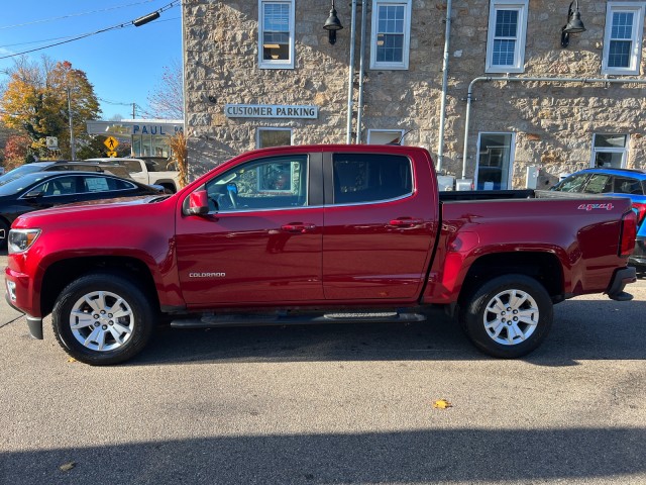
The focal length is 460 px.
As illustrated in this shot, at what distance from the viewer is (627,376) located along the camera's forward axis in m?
3.83

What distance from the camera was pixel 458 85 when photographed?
12.7 meters

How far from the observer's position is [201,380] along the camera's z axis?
12.2 ft

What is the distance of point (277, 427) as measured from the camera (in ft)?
9.98

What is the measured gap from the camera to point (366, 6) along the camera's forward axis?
12.4m

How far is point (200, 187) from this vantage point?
3.94 m

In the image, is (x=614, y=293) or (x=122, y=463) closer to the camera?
(x=122, y=463)

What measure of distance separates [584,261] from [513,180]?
32.2 ft

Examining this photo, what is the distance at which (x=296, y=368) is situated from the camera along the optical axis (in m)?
3.95

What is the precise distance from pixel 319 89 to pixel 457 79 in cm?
380

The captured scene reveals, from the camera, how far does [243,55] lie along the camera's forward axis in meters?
12.8

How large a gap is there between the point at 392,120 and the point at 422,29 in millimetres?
2495

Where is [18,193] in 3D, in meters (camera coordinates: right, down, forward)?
(-5.66, -0.91, 8.60)

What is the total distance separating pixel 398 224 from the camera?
13.0 ft

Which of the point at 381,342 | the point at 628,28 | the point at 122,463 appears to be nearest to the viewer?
the point at 122,463

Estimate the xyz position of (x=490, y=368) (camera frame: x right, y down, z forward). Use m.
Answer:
(1.44, 1.08, 3.99)

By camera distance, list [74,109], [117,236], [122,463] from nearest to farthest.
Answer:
[122,463]
[117,236]
[74,109]

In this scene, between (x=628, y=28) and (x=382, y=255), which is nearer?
(x=382, y=255)

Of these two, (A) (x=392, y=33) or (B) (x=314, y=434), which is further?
(A) (x=392, y=33)

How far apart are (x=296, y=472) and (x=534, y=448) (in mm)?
1466

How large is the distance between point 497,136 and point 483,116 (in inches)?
28.7

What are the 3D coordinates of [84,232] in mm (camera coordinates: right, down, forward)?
(-1938, -78, 3754)

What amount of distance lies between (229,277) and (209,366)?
789 millimetres
